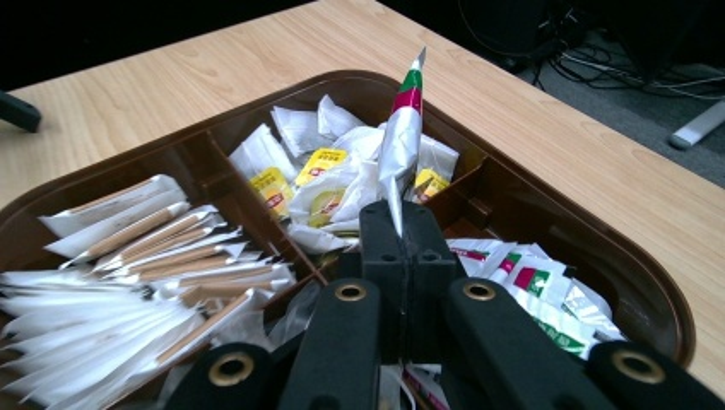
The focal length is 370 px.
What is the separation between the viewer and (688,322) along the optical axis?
153 millimetres

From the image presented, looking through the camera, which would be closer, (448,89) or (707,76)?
(448,89)

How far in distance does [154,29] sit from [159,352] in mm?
1024

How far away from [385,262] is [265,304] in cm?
10.3

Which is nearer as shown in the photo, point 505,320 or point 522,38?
point 505,320

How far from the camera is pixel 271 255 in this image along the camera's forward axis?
0.218m

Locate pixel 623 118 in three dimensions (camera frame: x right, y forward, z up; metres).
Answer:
(0.983, 1.388, 0.324)

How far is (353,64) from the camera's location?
1.290ft

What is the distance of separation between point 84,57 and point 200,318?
1.129 m

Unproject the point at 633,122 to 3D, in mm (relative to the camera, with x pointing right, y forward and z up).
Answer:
(1015, 1378, 309)

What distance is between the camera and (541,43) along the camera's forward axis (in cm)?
154.8

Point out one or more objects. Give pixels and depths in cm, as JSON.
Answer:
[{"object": "silver sachet", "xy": [404, 120], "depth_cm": 13.1}]

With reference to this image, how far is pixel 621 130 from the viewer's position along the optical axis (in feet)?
4.413

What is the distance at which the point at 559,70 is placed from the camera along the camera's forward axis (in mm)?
1594

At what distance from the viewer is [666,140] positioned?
1.309m

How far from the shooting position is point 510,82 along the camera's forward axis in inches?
14.88

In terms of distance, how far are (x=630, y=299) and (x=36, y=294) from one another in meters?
0.283

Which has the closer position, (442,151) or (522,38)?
(442,151)
